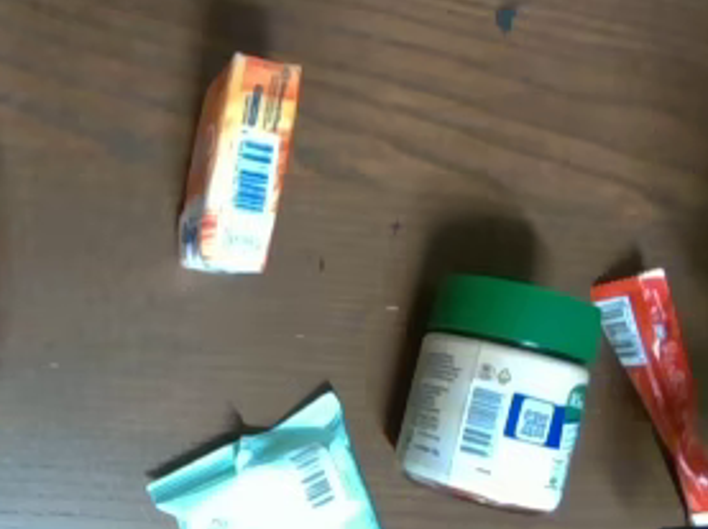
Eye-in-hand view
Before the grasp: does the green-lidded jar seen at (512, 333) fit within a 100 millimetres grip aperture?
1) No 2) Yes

2

